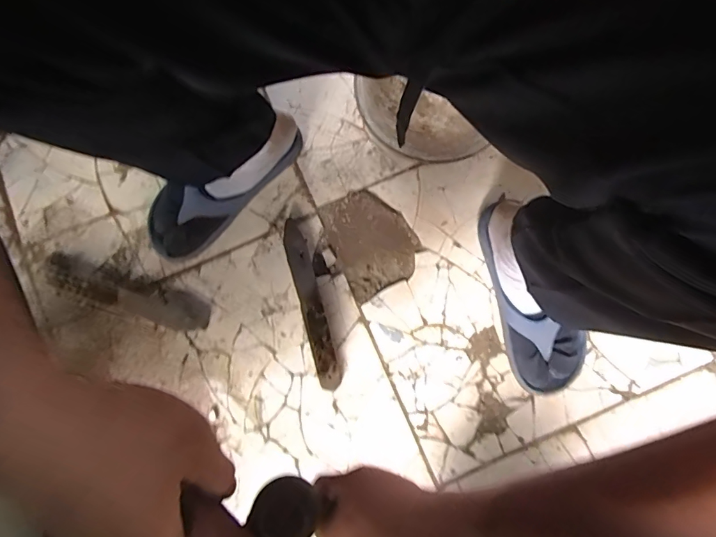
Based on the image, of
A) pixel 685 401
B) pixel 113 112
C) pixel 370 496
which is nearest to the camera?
pixel 370 496

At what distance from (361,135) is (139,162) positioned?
0.321 metres

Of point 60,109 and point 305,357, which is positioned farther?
point 305,357

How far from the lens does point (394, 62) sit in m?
0.390

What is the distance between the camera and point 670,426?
0.555m

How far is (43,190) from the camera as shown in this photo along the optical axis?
61.8 centimetres

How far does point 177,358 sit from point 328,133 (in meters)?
0.378

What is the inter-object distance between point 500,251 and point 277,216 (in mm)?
303

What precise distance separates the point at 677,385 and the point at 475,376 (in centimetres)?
26.1

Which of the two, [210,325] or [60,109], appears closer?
[60,109]

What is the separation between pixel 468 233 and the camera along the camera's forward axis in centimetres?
60.4

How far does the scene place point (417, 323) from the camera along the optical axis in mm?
594

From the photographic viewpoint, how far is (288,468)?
1.855 ft

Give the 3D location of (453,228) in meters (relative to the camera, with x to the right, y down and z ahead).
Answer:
(0.134, -0.056, 0.607)

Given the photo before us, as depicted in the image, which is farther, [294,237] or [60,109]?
[294,237]

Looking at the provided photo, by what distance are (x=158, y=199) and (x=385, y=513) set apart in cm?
49.5

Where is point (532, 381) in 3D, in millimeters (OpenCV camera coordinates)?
(218, 142, 542)

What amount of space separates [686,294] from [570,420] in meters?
0.416

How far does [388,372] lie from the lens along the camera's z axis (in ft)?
1.919

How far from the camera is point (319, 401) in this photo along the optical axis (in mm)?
582

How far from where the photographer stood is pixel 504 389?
22.89 inches

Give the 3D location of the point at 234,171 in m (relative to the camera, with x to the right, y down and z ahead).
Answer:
(-0.144, -0.113, 0.503)

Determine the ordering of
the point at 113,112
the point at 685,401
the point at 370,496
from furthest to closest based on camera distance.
the point at 685,401 > the point at 113,112 > the point at 370,496
